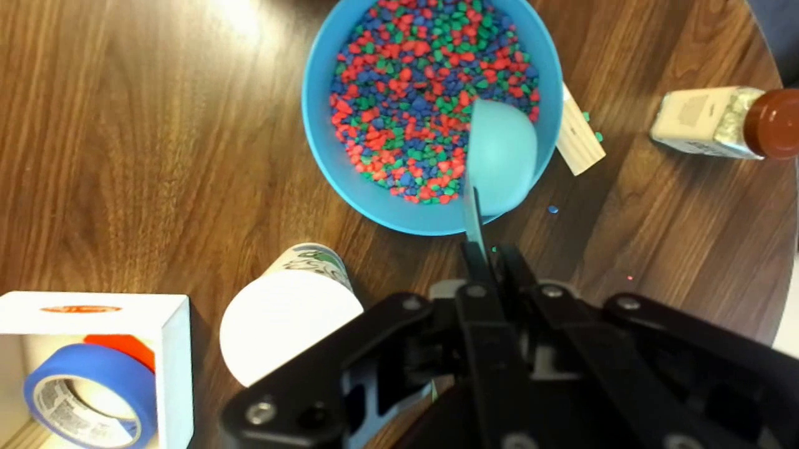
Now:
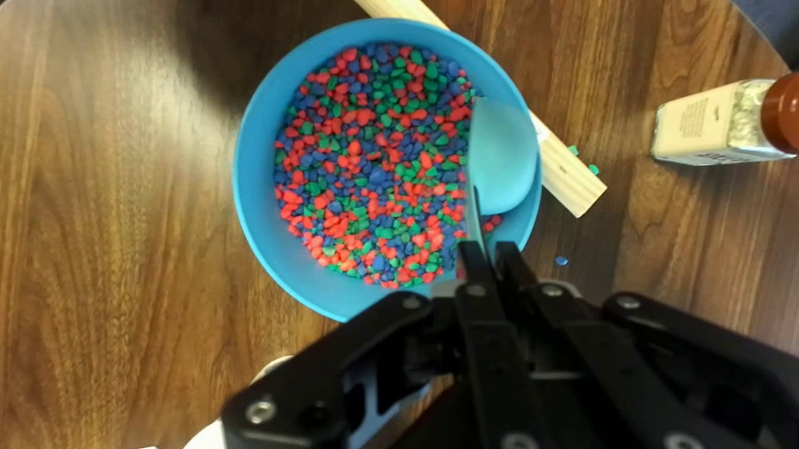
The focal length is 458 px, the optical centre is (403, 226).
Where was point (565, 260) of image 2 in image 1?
[556, 210]
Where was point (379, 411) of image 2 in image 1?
on the gripper
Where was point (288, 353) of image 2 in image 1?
[311, 241]
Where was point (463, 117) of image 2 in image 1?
[504, 67]
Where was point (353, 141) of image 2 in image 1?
[406, 68]
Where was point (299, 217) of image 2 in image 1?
[346, 126]
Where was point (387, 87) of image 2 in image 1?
[446, 26]
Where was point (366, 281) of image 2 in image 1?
[392, 192]
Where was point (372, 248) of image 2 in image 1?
[402, 165]
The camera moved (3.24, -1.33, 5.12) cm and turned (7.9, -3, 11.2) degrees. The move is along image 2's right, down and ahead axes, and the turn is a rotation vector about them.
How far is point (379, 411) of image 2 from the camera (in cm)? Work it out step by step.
In image 1: it moves with the camera, so can't triangulate
Depth ≈ 11.2 cm
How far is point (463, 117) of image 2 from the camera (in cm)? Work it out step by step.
In image 1: (504, 67)
Lens distortion: small
With the camera's turn undone = (504, 67) rotated by (-7.9, 3, -11.2) degrees = (499, 115)
Disparity in x = 499 − 463 = 36 px
Pixels from centre = 499 − 403 = 96 px
Depth = (focal length × move right − pixels from centre × move ahead) / disparity = (458 × 3.24 − 96 × 5.12) / 36 = (1483.92 − 491.52) / 36 = 992.4 / 36 = 27.6 cm
